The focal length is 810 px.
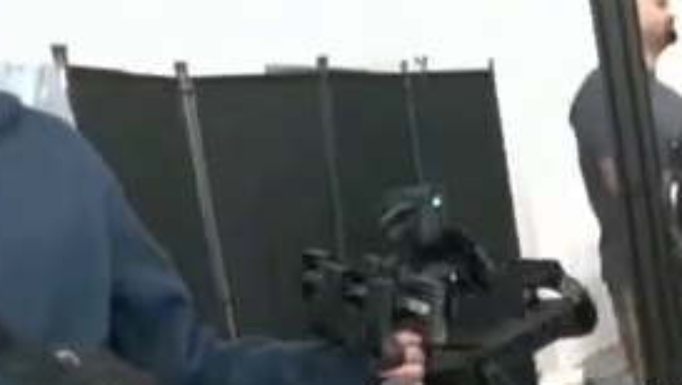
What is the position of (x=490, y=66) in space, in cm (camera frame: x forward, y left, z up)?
(392.1, -72.8, 60.1)

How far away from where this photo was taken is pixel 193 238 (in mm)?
2839

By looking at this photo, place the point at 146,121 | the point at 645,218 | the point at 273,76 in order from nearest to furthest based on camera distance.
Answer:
the point at 645,218 → the point at 146,121 → the point at 273,76

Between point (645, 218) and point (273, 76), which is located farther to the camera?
point (273, 76)

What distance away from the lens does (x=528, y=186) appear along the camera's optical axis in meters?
3.860

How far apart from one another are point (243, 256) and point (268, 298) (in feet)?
0.608

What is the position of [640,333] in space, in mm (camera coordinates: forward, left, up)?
(746, -289, -135)

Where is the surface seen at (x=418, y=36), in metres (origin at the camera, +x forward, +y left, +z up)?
(4.099, -0.395, 0.765)

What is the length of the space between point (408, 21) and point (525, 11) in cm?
60.8

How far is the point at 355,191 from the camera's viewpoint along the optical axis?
3.291 metres

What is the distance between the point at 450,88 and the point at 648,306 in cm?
302.8

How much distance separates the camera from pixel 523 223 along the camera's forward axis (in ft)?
12.757

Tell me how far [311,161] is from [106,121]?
2.853 feet

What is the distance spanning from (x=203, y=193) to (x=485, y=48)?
1701 millimetres

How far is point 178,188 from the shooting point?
2.826 metres

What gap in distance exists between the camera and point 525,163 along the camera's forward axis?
3.856m

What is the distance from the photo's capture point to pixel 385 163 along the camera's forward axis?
11.188 feet

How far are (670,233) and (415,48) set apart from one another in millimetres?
3444

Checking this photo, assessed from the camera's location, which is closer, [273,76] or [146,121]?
[146,121]

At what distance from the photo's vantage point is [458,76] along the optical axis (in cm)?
375.3

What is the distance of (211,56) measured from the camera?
3.750m

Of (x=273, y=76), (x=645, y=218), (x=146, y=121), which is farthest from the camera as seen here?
(x=273, y=76)
